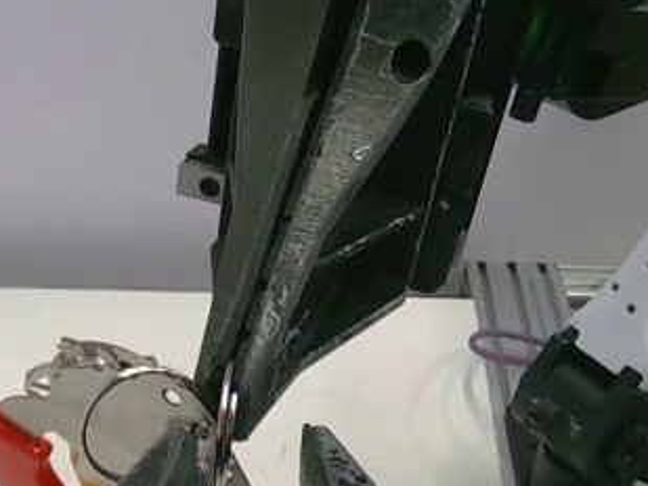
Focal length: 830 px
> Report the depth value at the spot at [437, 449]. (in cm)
Its depth is about 64.5 centimetres.
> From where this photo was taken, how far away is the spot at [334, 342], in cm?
Roughly 19.1 centimetres.
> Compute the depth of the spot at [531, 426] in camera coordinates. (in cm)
Looks like 53.3 centimetres.
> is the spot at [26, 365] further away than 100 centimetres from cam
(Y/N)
N
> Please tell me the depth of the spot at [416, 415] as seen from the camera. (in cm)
67.5 centimetres, roughly.
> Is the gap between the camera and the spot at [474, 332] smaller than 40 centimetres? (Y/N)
N
